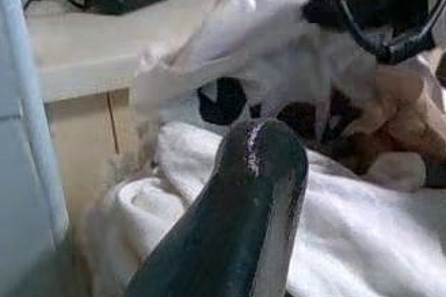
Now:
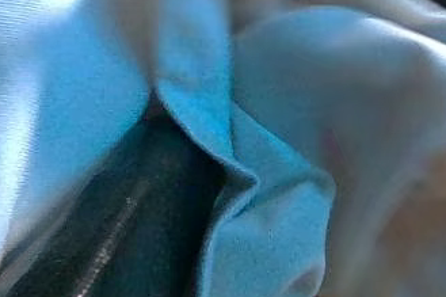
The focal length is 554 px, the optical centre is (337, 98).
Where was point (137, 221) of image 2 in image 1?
on the gripper
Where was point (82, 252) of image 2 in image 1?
on the gripper
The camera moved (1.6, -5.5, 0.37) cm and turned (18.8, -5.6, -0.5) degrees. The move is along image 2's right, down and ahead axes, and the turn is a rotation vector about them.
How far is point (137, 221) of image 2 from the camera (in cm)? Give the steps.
Match in image 1: it moves with the camera, so can't triangulate
Depth ~ 6.6 cm
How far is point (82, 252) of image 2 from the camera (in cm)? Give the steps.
Match in image 1: it moves with the camera, so can't triangulate
Depth ~ 6.0 cm
